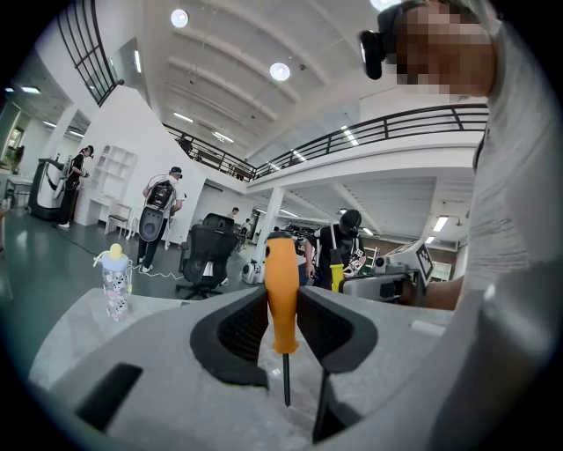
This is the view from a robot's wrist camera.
Looking at this photo, would you say point (221, 107) is nearer to the camera than point (268, 157)? Answer yes or no.

yes

distance from camera to point (182, 168)? Report lengths in centimeters. Reply in plain English.

About 289 centimetres from the camera.

Could you estimate how far point (196, 214) is from the camera? Report lengths in centimeters. Reply in plain English.

Estimated at 465 centimetres.

Q: distance between point (196, 214) and point (221, 107)? Report lengths in centimeters. Reply in plain English.

Best guess: 496 centimetres.

What's the length of the vector from point (182, 168) to point (293, 157)? Report lengths in centimeters. Reply in plain English.

Straight line: 324 centimetres.

Not the pixel distance, the real one: how far is point (173, 163) from point (268, 157)? Report lengths in centimeters. Reply in plain English.

Close to 507 centimetres.

Could you check if point (341, 136) is closer to the camera than 530 centimetres? Answer yes or no.

yes

